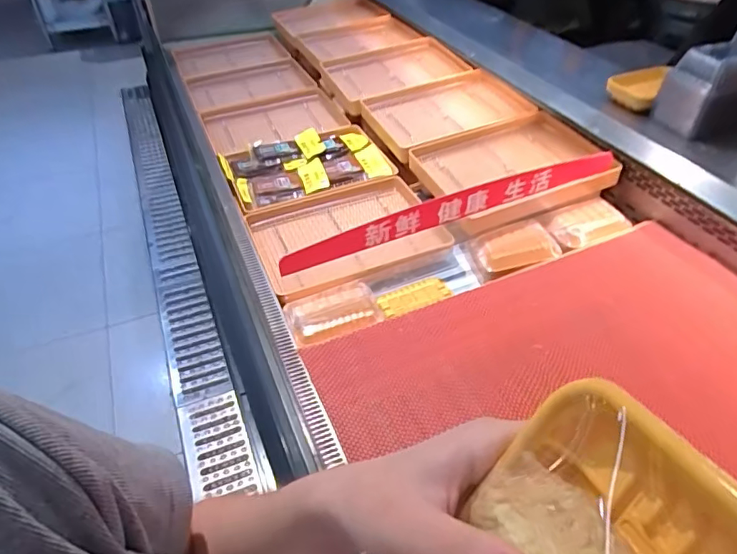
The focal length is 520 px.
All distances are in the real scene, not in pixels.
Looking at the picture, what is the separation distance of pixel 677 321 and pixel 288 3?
6.041 feet

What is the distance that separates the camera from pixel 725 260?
102.0 centimetres

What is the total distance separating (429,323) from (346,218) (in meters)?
0.426

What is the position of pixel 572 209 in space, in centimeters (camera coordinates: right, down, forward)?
(45.5, -15.1, 116.6)

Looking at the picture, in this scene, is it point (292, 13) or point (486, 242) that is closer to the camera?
point (486, 242)

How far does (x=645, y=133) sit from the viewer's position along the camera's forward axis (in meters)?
0.985

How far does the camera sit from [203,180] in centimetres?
137.6

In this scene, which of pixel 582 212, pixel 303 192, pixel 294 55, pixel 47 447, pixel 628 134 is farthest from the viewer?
pixel 294 55

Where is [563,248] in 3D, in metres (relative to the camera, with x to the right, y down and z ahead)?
(0.414, -0.060, 1.109)

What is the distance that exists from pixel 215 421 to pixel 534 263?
3.299 ft

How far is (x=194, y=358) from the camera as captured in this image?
1.688 metres

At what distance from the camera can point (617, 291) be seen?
101.6 centimetres

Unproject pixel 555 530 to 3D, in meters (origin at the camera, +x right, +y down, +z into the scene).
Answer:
(0.060, 0.081, 0.166)

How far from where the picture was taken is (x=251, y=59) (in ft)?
6.402

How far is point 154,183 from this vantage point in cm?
257.2

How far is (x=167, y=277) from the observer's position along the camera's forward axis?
200.9cm

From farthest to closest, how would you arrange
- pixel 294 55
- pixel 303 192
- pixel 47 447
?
1. pixel 294 55
2. pixel 303 192
3. pixel 47 447

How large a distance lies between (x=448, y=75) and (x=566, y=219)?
64.7 centimetres

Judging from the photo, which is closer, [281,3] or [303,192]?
[303,192]

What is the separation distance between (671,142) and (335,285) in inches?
27.16

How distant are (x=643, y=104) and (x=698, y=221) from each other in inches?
10.21

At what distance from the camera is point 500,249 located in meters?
1.084

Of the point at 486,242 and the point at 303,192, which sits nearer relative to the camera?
the point at 486,242
